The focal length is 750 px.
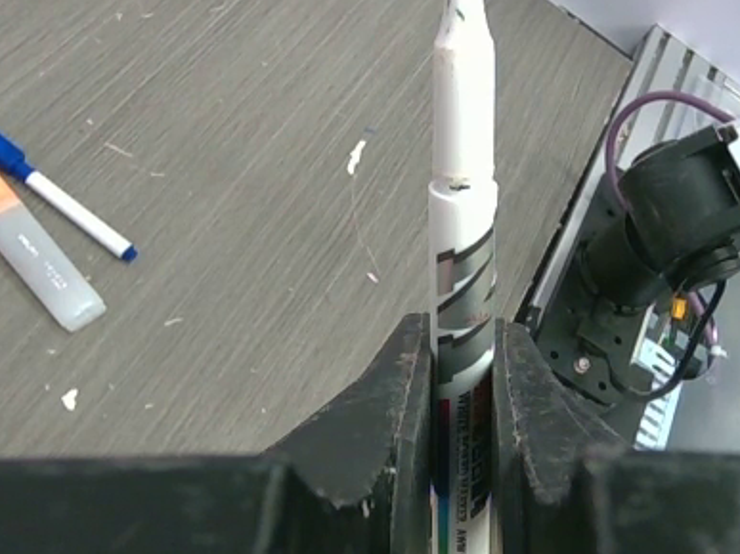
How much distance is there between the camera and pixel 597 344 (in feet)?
1.66

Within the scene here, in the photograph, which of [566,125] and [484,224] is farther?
[566,125]

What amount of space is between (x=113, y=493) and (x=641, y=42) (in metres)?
0.78

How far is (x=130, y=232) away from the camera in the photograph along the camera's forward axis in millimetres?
449

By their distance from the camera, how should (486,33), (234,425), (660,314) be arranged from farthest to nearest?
(660,314) → (234,425) → (486,33)

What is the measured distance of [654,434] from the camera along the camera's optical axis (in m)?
0.50

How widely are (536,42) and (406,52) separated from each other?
0.442 ft

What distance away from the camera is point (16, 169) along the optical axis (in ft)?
1.43

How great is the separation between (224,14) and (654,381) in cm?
40.2

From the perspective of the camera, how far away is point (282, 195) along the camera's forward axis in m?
0.49

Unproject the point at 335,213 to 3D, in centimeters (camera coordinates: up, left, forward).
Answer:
(4.2, 2.1, 49.8)

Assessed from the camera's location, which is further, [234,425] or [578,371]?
[578,371]

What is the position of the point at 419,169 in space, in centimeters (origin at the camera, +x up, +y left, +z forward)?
(7.8, -3.6, 53.7)

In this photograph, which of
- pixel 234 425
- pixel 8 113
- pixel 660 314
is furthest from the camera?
pixel 660 314

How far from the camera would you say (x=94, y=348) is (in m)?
0.41

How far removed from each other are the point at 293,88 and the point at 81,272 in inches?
7.61

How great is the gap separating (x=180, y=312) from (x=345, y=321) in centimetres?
9.6

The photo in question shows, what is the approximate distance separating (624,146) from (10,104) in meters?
0.45

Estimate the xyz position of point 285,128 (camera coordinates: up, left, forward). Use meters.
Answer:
(0.100, 0.056, 0.514)

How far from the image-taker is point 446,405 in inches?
4.81

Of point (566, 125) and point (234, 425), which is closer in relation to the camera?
point (234, 425)

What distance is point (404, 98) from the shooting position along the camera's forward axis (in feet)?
1.84

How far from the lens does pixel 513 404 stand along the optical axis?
0.319 ft
